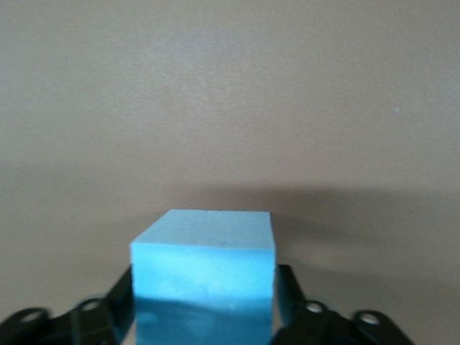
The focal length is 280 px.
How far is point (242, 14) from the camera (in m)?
0.159
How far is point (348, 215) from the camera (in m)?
0.166
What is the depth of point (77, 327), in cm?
9.9
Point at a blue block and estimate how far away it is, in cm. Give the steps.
Position in the image: (203, 264)
Edge pixels: (133, 277), (273, 277)
Size in the image = 273 - 133 = 140 px
Physical size ≈ 6.2 cm
Distance from the camera = focal length · physical size / size in the image = 280 · 6.2 / 140 = 12.4 cm
